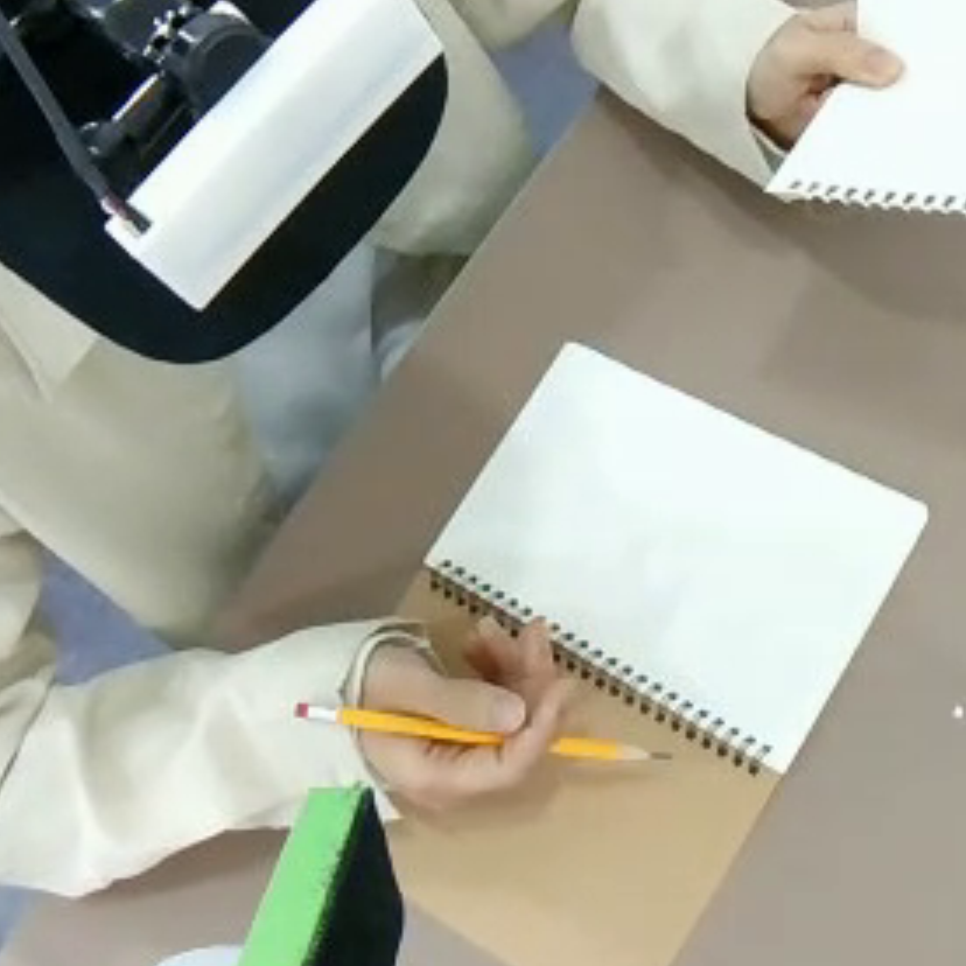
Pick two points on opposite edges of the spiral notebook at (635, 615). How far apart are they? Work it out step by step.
Actual size ≈ 28.0 cm
Edges: (460, 929), (744, 422)
Size in pixels = √((744 − 460)² + (929 − 422)²) = 581 px
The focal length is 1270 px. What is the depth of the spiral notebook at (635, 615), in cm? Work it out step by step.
Distance = focal length × actual size ÷ size in pixels = 1270 × 28.0 ÷ 581 = 61.2 cm
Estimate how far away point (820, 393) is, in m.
0.62
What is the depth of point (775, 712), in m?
0.56
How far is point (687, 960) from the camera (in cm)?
52.7
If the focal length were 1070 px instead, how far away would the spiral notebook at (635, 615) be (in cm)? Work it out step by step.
Distance = focal length × actual size ÷ size in pixels = 1070 × 28.0 ÷ 581 = 51.6 cm
